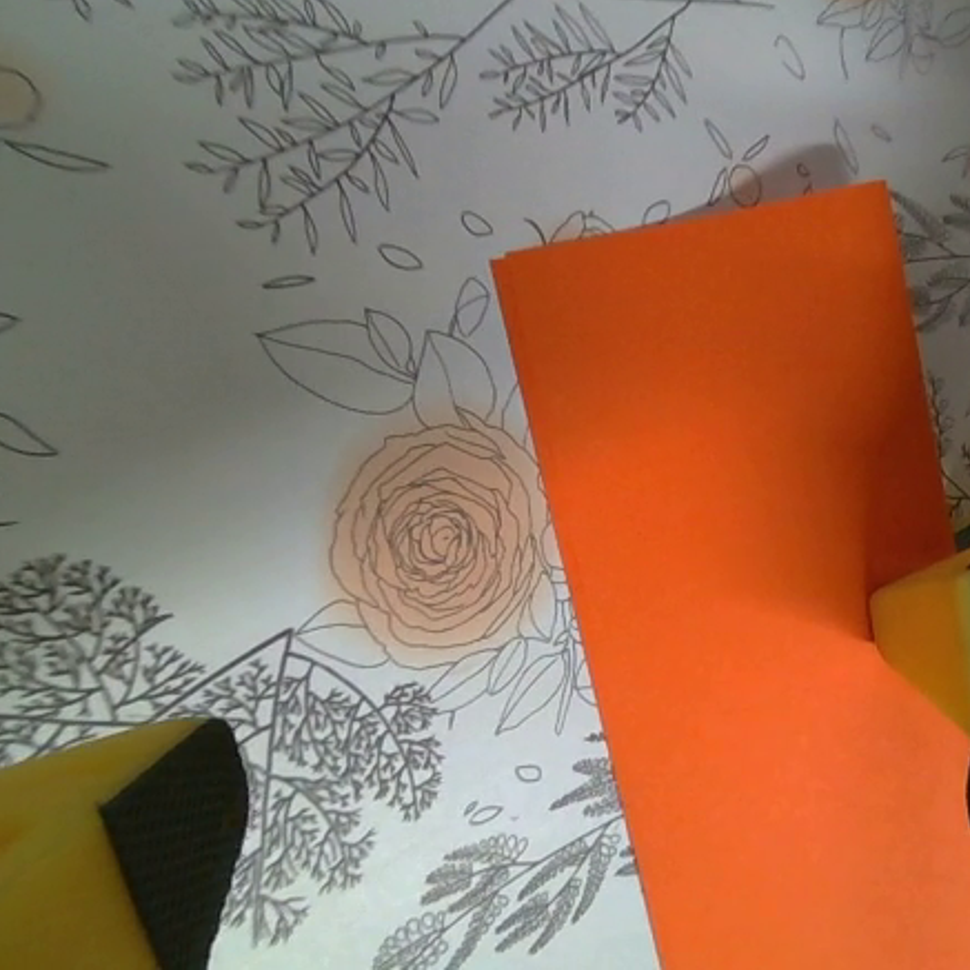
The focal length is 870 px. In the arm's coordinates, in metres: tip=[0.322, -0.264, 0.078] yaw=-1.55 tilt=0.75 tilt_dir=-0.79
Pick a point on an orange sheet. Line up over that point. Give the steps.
Orange sheet: at (726, 405)
Spot straight below the gripper: (402, 660)
Error right in the picture ~ 0.065 m
Error up in the picture ~ 0.045 m
Picture right, in the arm's axes = (cos(yaw), sin(yaw)) = (cos(-1.55), sin(-1.55)) = (0.021, -1.000)
Picture up, in the arm's axes = (-sin(yaw), cos(yaw)) = (1.000, 0.021)
Move = error right * picture right + error up * picture up = 0.065 * (0.021, -1.000) + 0.045 * (1.000, 0.021) = (0.046, -0.064) m
Target = tip + move = (0.322, -0.264) + (0.046, -0.064) = (0.368, -0.328) m
Distance to move = sqrt(0.046**2 + (-0.064)**2) = 0.079 m
Lined up already (within 0.02 m)? 0.079 >= 0.02, so no
